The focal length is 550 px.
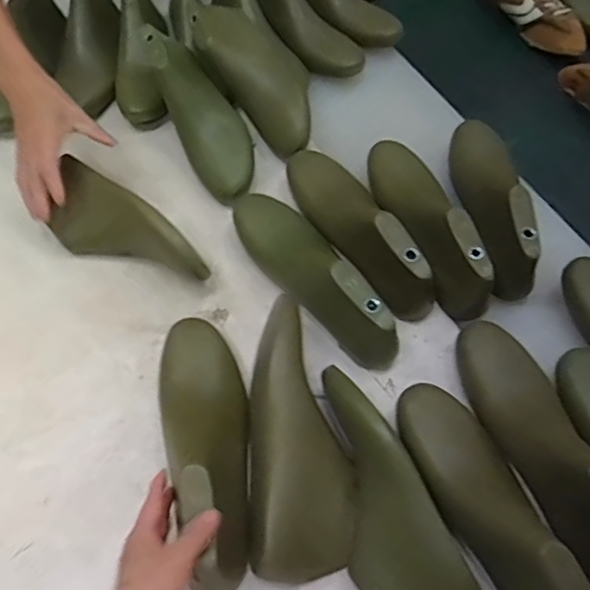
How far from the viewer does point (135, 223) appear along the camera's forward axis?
64.7 centimetres

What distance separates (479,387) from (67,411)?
444 mm

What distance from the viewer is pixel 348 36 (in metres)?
0.92

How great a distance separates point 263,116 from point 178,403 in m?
0.44

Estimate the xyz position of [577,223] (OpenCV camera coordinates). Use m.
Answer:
(0.397, -0.100, 0.771)

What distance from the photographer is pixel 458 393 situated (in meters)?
0.61

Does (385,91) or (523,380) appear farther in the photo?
(385,91)

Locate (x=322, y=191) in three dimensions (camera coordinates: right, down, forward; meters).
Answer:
(0.036, -0.135, 0.721)

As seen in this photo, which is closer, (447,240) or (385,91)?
(447,240)

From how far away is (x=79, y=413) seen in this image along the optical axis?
23.71 inches

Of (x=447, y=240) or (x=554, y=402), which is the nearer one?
(x=554, y=402)

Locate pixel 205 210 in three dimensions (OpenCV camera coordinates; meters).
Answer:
(-0.122, -0.115, 0.751)

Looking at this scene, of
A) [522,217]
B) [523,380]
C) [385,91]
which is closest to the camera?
[523,380]

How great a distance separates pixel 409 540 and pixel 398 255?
0.29 m

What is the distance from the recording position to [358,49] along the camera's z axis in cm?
88.9

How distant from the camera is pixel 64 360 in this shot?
63.1cm

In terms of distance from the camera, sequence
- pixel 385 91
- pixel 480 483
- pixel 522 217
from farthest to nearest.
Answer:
1. pixel 385 91
2. pixel 522 217
3. pixel 480 483

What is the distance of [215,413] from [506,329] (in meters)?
0.34

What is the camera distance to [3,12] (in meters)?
0.66

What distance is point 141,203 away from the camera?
0.65 metres

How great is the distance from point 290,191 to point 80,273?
0.29m

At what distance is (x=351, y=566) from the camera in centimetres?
50.5

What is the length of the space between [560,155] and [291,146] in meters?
0.47
